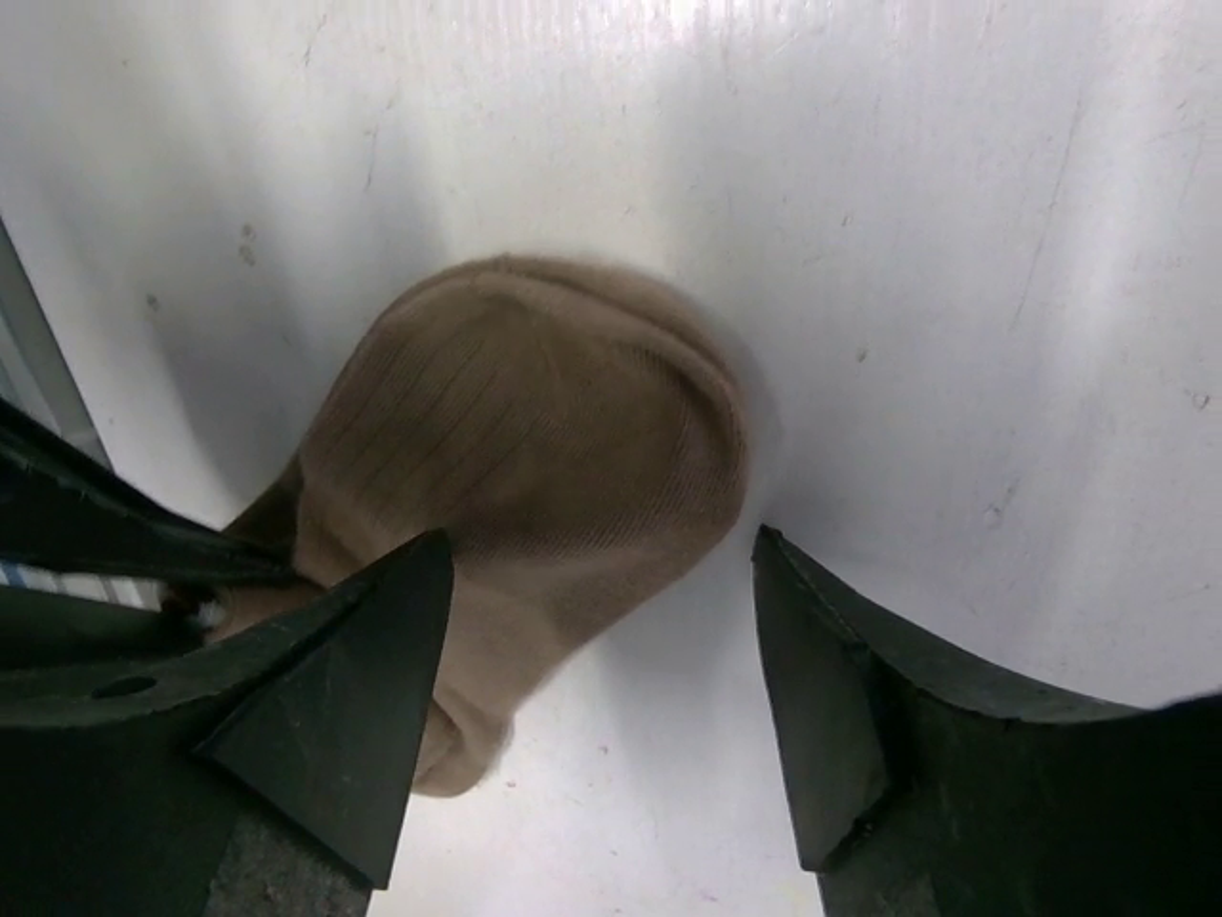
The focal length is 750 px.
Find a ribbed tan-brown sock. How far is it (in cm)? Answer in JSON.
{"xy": [537, 409], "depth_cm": 14.3}
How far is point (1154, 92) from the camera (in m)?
0.095
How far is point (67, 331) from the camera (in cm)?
20.4
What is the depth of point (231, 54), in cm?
14.4
